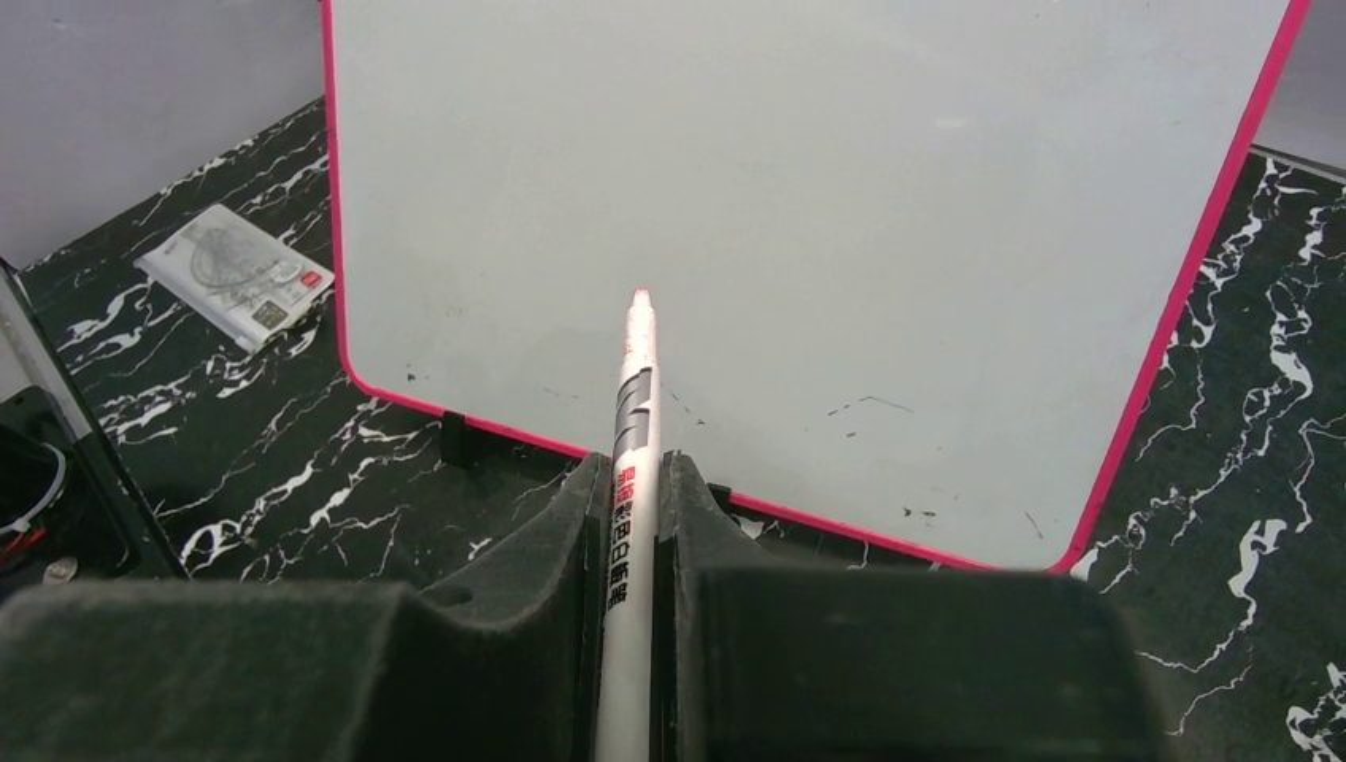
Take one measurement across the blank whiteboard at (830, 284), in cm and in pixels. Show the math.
Physical span ≈ 41.6 cm
Edge pixels: (340, 284), (1189, 284)
Span in pixels = 1189 - 340 = 849 px
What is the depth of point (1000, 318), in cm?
28.6
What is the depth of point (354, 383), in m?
0.425
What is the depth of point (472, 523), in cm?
40.1
